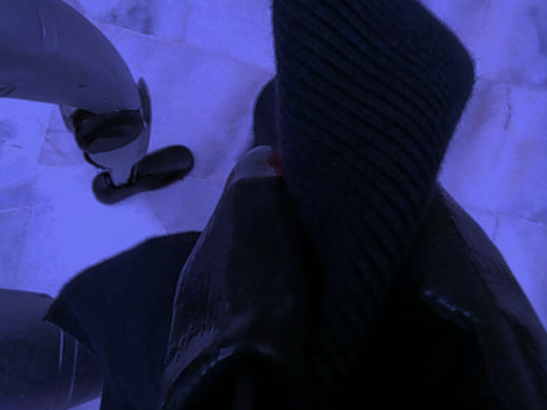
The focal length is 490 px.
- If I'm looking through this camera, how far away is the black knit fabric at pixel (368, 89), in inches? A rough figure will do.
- approx. 2 inches
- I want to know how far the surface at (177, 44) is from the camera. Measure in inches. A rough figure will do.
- approx. 38 inches
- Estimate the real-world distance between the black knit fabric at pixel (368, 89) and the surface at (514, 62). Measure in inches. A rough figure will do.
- approx. 41 inches
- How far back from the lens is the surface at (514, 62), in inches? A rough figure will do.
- approx. 38 inches
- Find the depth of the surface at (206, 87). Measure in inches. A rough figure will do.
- approx. 37 inches
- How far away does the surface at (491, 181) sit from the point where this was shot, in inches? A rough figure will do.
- approx. 36 inches
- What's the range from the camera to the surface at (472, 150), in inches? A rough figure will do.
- approx. 36 inches
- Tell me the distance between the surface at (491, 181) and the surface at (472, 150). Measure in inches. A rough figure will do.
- approx. 3 inches
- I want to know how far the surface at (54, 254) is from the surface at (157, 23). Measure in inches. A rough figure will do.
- approx. 20 inches
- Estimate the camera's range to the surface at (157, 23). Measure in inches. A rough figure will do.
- approx. 38 inches
